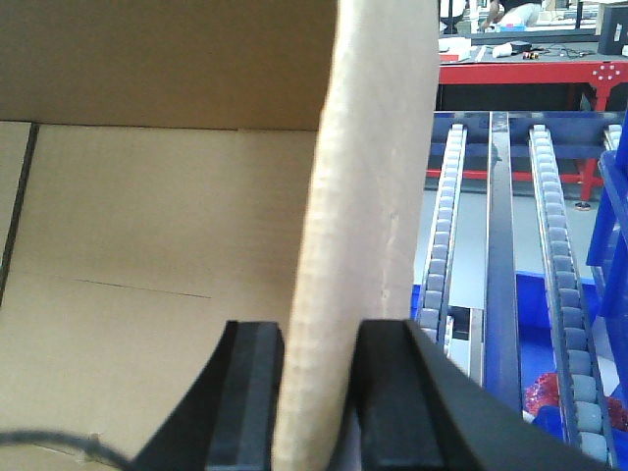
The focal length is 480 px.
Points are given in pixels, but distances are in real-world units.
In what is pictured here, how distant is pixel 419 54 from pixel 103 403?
314mm

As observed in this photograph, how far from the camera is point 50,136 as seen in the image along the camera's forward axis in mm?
406

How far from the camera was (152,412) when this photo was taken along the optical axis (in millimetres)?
326

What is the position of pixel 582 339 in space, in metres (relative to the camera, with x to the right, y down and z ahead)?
(0.317, 0.143, 0.588)

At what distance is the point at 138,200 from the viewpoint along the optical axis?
0.374 meters

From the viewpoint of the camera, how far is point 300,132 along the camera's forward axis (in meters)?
0.343

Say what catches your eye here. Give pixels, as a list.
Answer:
- red bench [529,75]

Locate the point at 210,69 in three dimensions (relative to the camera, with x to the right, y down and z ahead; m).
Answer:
(-0.053, -0.077, 0.255)

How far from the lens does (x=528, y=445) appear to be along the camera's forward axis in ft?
0.213

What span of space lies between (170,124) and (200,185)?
0.051m

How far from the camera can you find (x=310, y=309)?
0.079 metres

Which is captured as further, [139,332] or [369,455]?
[139,332]

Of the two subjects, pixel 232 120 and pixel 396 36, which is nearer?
pixel 396 36

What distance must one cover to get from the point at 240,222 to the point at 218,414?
0.270 meters

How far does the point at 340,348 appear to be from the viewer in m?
0.087

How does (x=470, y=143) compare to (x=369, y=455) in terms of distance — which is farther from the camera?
(x=470, y=143)

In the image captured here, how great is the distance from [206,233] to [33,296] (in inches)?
5.92

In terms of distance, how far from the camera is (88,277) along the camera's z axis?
374mm
